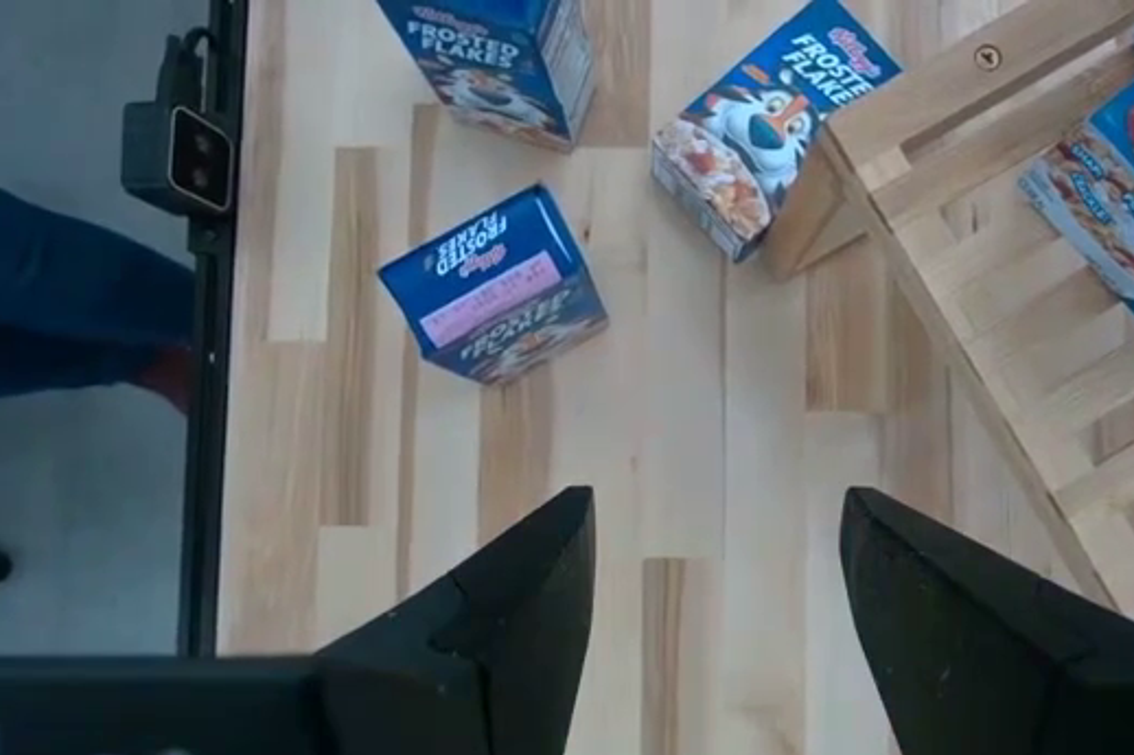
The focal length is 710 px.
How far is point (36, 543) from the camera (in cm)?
120.0
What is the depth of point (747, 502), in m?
0.378
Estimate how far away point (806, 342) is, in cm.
38.3
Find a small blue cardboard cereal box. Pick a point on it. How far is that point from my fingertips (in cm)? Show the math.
Where the fingertips would meet: at (719, 518), depth ~ 10.9 cm
Small blue cardboard cereal box: at (493, 292), depth ~ 26.0 cm
Ahead = object depth - fingertip depth = 26.0 - 10.9 = 15.1 cm
Right of the fingertips ~ -6.8 cm
Down from the fingertips ~ -5.7 cm
Straight-line distance = sqrt(ahead**2 + right**2 + down**2) = sqrt(15.1**2 + (-6.8)**2 + (-5.7)**2) = 17.5 cm
